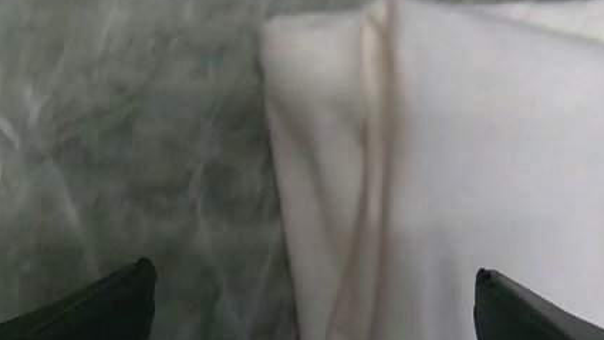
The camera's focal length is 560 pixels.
Would the gripper have to move left or right to meet the cloth at (527, 141)? Right
How far forward, along the gripper's axis, is the cloth at (527, 141) from the tips of the jaws? About 0.061 m
